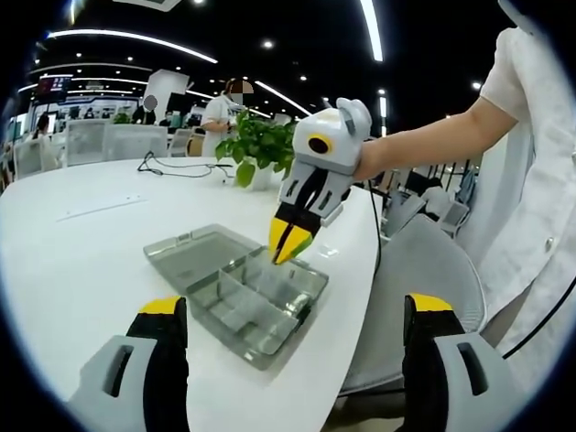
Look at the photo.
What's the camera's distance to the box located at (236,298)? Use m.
0.213 m.
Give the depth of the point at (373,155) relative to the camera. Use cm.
24.3 cm.
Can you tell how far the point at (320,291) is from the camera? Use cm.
23.2 cm.
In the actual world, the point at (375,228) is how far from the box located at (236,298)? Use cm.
63.5 cm.
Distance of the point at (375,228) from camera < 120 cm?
Yep.
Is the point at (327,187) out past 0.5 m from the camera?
Nope.
